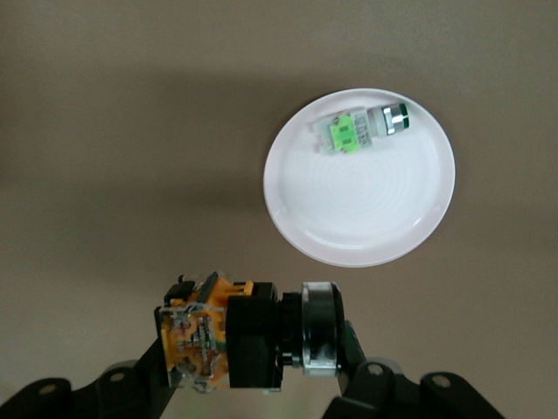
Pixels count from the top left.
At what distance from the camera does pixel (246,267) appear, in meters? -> It's about 0.407 m away.
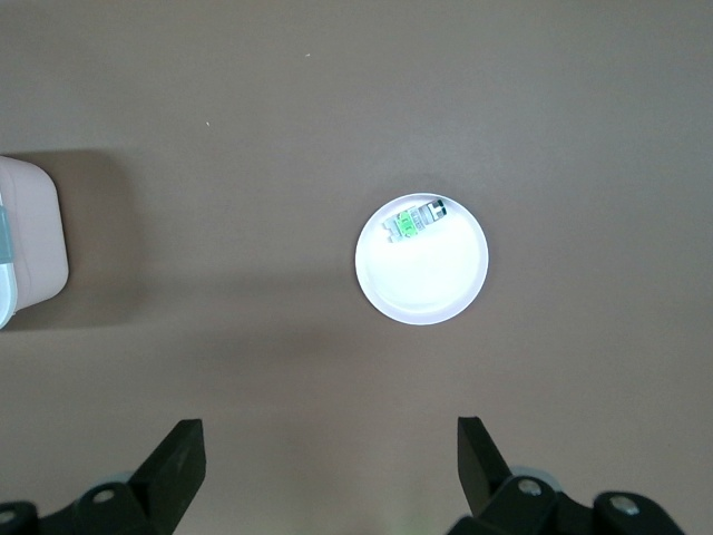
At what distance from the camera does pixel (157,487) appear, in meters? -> It's about 0.116 m away.
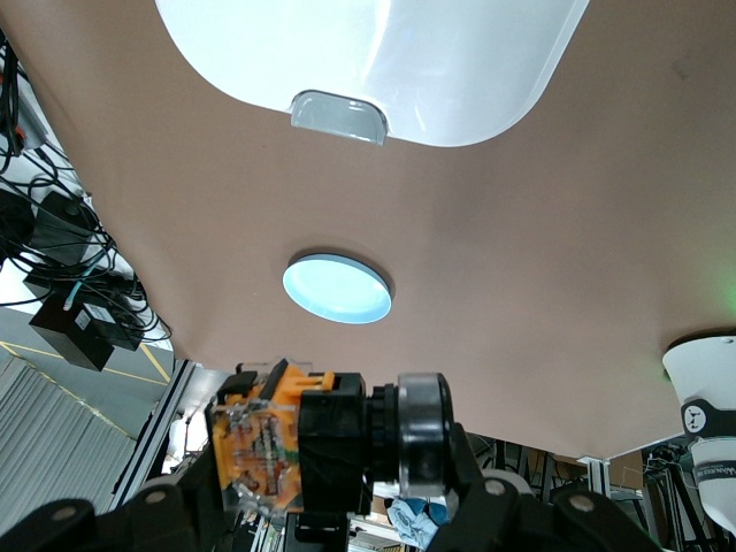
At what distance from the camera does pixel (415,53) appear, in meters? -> It's about 0.254 m away.
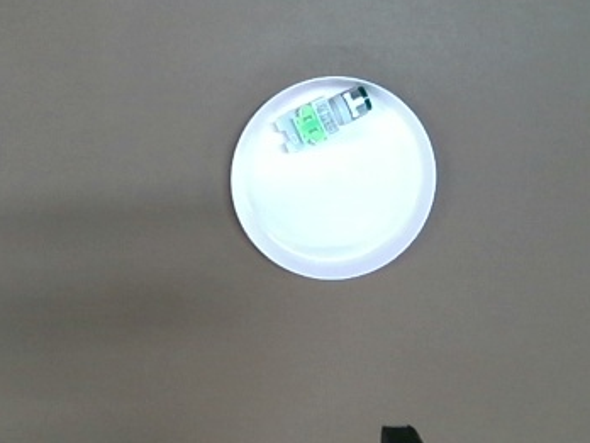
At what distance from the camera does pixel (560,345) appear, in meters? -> It's about 0.656 m away.
